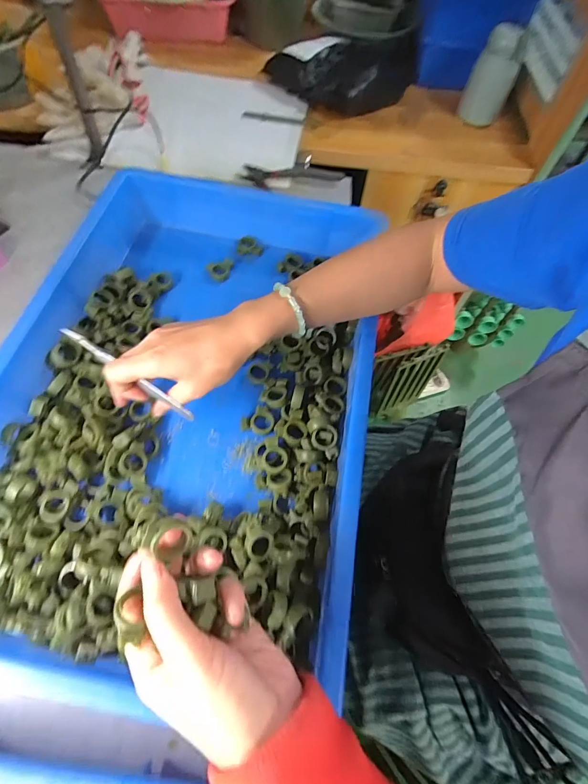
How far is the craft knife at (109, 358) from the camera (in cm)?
36.0
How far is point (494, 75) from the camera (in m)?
0.67
